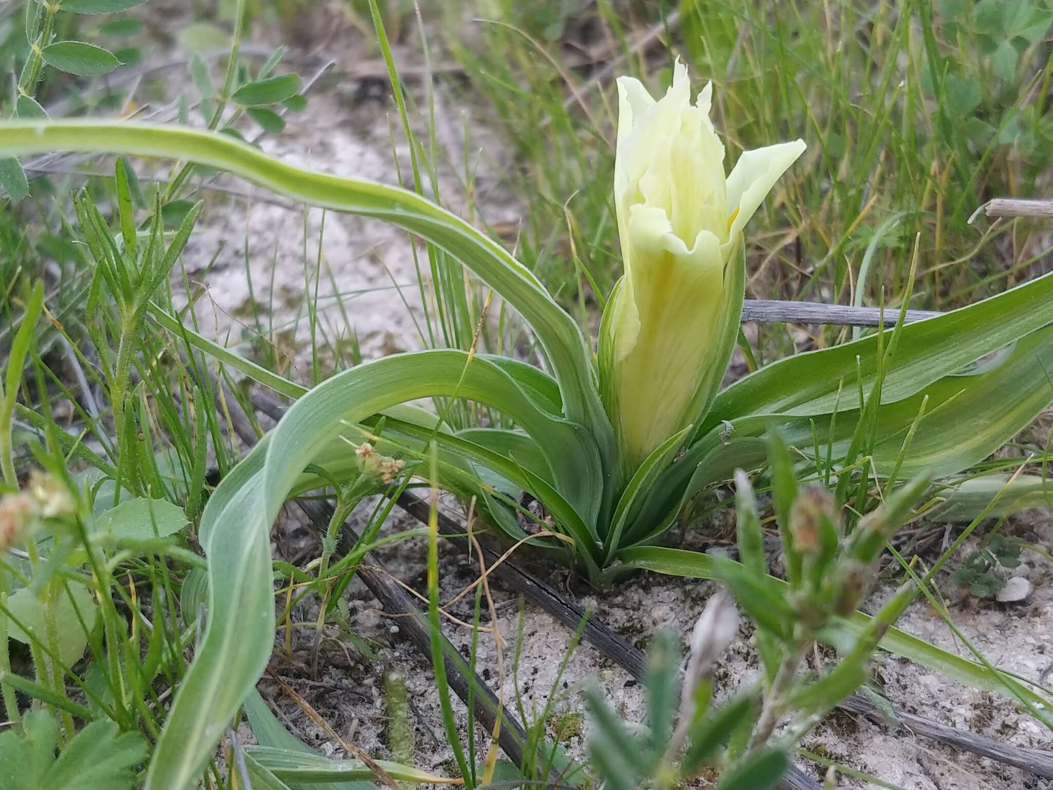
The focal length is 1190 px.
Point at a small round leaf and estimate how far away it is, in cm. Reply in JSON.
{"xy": [80, 58], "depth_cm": 23.9}
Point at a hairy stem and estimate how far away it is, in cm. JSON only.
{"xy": [777, 696], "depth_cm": 13.7}
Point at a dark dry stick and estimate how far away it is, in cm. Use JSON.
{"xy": [396, 599], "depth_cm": 20.9}
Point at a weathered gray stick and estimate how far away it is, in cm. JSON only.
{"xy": [824, 314], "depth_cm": 22.0}
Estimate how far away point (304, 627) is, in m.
0.217
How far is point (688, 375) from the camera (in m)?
0.196
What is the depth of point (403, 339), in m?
0.302
